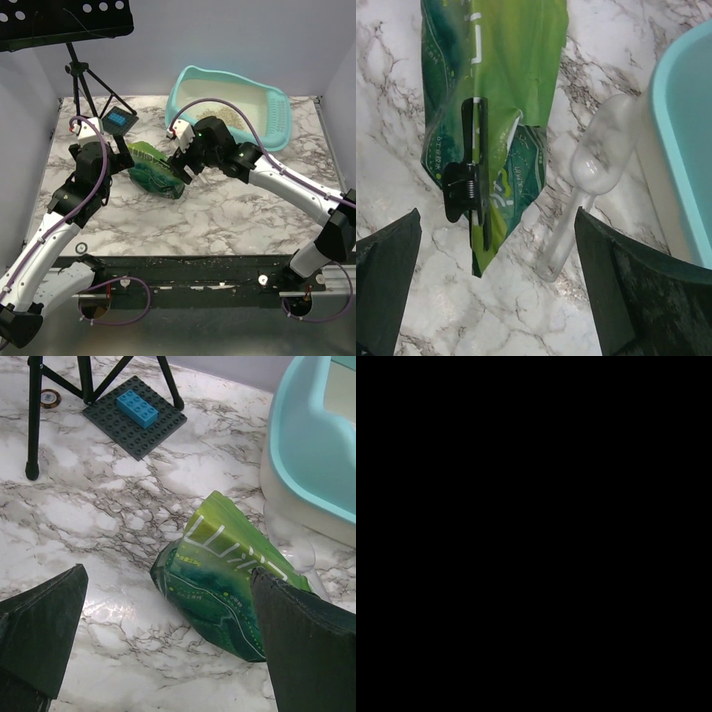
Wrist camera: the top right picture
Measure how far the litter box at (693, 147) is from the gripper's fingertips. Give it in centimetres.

21.2 centimetres

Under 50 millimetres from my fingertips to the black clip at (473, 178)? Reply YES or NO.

YES

